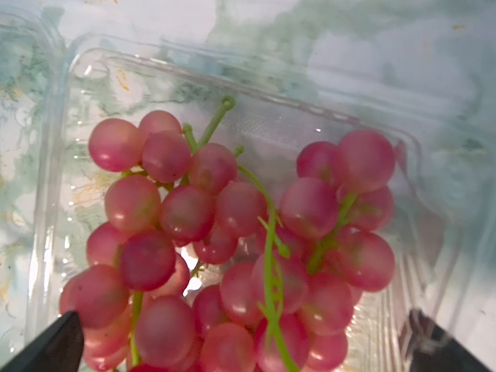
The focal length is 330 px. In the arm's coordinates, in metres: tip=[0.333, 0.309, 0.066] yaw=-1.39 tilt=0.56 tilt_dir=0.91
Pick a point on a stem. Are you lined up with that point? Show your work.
Stem: pixel (216, 122)
Going straight down, the gripper lands at: (282, 259)
Offset right in the image ≈ -0.031 m
Offset up in the image ≈ 0.057 m
Image right, in the arm's axes = (cos(yaw), sin(yaw)) = (cos(-1.39), sin(-1.39)) = (0.180, -0.984)
Image up, in the arm's axes = (-sin(yaw), cos(yaw)) = (0.984, 0.180)
Move = offset right * image right + offset up * image up = -0.031 * (0.180, -0.984) + 0.057 * (0.984, 0.180) = (0.051, 0.041) m
New position = tip + move = (0.333, 0.309) + (0.051, 0.041) = (0.384, 0.350) m
Length of the move = sqrt(0.051^2 + 0.041^2) = 0.065 m
Lined up (within 0.02 m)? 0.065 >= 0.02, so no
